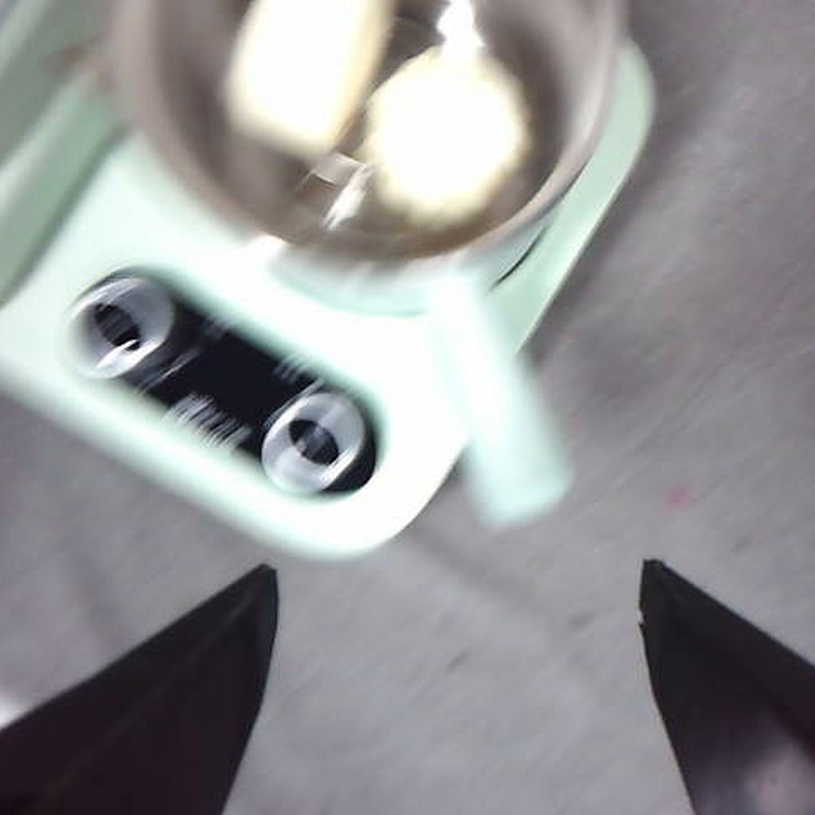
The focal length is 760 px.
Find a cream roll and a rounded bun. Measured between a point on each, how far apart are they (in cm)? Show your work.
Cream roll: pixel (301, 67), depth ~ 25.1 cm
Rounded bun: pixel (447, 136), depth ~ 25.4 cm
Gap across the image ~ 5.2 cm
Depth gap = 25.4 - 25.1 = 0.3 cm
Distance = sqrt(gap across the image**2 + depth gap**2) = sqrt(5.2**2 + 0.3**2) = 5.2 cm
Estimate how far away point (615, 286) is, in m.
0.376
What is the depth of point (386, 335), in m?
0.313
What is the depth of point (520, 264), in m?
0.319
